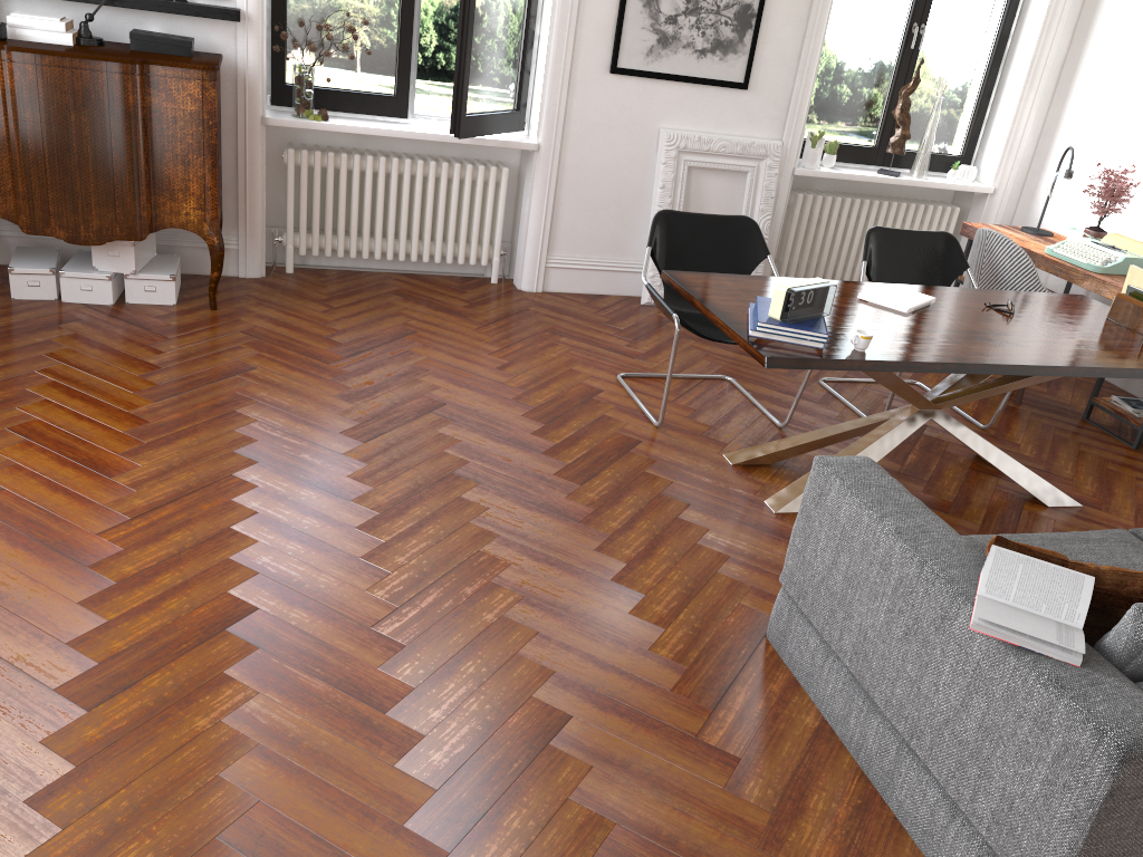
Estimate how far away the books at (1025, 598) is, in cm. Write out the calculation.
Edges: (978, 585), (1085, 621)
True size ≈ 25.1 cm
Size in the image = sqrt((1085 - 978)^2 + (621 - 585)^2) = 113 px
Focal length ≈ 990 px
Depth = focal length * true size / size in the image = 990 * 25.1 / 113 = 219.9 cm
